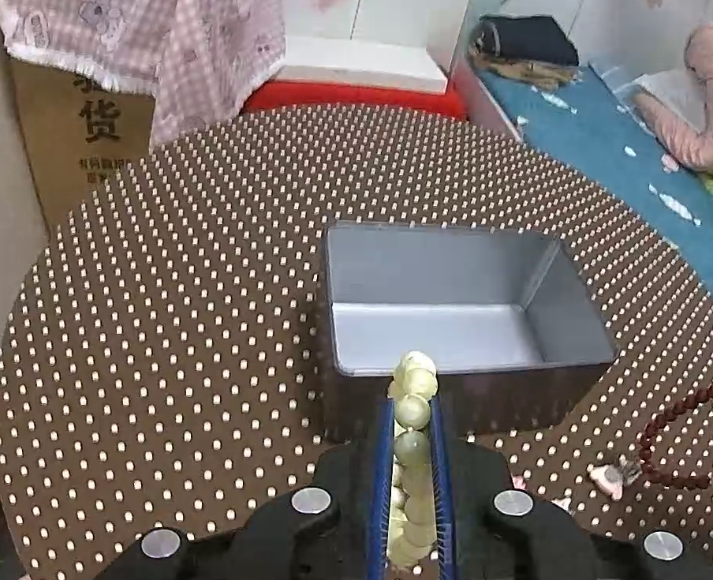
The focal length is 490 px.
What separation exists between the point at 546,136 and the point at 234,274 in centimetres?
110.6

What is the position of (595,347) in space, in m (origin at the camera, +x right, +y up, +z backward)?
(0.129, -0.032, -0.241)

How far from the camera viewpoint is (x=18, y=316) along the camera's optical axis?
266 millimetres

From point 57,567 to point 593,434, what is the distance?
0.31 metres

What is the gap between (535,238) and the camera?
0.28 meters

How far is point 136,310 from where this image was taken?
28.8 cm

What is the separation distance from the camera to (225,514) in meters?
0.21

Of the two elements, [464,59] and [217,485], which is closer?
[217,485]

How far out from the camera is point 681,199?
1101 millimetres

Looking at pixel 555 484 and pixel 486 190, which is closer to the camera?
pixel 555 484

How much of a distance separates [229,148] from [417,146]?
0.18m

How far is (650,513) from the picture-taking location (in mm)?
231

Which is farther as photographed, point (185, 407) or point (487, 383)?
point (185, 407)

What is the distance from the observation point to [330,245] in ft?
0.88

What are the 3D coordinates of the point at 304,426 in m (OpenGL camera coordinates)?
(-0.029, -0.073, -0.253)

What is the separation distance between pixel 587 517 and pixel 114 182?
418 mm

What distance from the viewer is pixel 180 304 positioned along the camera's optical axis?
0.30 metres

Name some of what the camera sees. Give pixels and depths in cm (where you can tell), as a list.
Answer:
- pale green bead bracelet [413,452]
- round brown polka-dot table [161,326]: 28.3 cm
